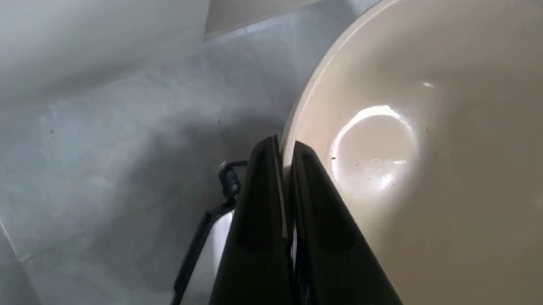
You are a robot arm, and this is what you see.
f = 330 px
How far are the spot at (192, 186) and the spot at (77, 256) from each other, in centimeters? 24.7 cm
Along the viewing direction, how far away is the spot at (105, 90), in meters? 0.599 m
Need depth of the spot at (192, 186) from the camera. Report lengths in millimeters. 646 mm
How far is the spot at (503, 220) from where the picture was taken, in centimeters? 15.0 cm
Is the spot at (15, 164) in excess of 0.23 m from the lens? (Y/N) Y
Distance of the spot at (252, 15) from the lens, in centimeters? 53.3 cm
